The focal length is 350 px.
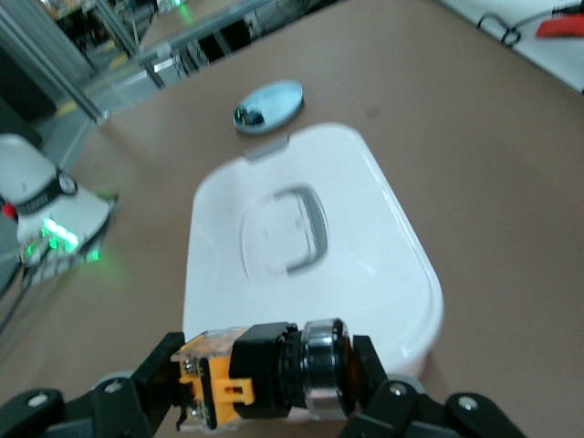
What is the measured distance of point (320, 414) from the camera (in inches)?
5.05

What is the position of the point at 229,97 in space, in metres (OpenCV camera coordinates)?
(-0.190, -0.362, 1.035)

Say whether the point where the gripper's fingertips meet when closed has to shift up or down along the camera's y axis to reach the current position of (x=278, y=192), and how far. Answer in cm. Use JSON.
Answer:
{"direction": "up", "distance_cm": 9.3}

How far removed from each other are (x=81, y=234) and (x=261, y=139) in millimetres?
452

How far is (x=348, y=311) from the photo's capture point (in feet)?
0.933

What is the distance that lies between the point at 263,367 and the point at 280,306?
0.186 meters

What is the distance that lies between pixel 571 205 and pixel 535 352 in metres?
0.204

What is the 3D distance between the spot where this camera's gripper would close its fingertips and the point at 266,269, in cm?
18.0

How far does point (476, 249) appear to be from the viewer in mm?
447

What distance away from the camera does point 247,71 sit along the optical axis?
111.5 centimetres

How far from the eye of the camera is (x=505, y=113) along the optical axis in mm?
583

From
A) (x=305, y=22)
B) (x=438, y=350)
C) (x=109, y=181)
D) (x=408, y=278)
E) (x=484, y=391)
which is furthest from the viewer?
(x=305, y=22)

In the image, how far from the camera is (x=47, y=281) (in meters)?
0.762

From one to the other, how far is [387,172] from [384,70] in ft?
1.137

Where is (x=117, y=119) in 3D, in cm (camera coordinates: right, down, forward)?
(-64.8, -37.1, 128.4)

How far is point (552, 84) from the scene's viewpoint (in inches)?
23.09

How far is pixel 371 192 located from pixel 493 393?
0.756 ft

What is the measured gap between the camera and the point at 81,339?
607 millimetres

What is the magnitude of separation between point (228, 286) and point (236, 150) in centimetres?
53.4

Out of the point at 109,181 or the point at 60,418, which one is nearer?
the point at 60,418

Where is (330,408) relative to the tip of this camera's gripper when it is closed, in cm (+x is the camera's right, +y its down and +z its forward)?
(2.4, 0.8, -3.7)

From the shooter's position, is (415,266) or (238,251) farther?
(238,251)

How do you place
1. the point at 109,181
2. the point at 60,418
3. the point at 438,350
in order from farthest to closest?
the point at 109,181
the point at 438,350
the point at 60,418

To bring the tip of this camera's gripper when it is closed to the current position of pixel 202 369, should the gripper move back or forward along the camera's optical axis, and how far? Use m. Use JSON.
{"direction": "back", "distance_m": 0.032}

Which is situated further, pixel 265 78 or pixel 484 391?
pixel 265 78

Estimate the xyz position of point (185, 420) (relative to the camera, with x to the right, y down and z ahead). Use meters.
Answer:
(-0.042, 0.076, 0.134)

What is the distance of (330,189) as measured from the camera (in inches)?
15.17
